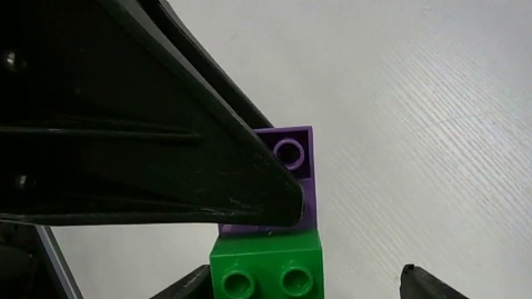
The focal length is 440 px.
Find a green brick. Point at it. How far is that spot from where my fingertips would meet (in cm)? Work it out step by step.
Where the fingertips would meet: at (308, 275), depth ≈ 14.9 cm
Green brick: at (269, 288), depth ≈ 12.0 cm
Forward = object depth − fingertip depth = 12.0 − 14.9 = -2.9 cm
Right of the fingertips ≈ -1.1 cm
Down from the fingertips ≈ 0.0 cm
Total distance = √(forward² + right² + down²) = √((-2.9)² + (-1.1)² + 0.0²) = 3.1 cm
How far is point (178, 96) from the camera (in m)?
0.112
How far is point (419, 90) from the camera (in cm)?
35.3
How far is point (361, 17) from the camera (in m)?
0.384
